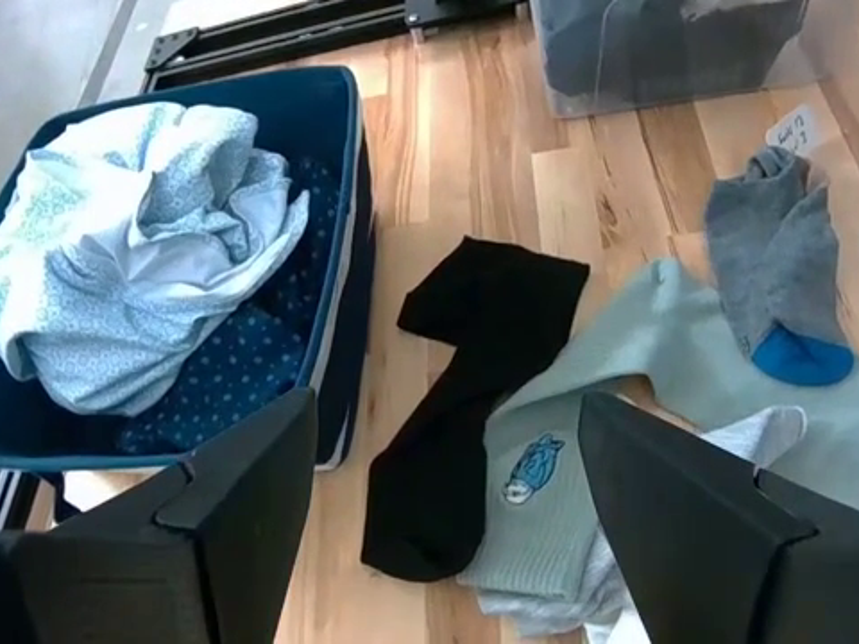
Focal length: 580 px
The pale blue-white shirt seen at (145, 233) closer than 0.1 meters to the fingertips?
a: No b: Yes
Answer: a
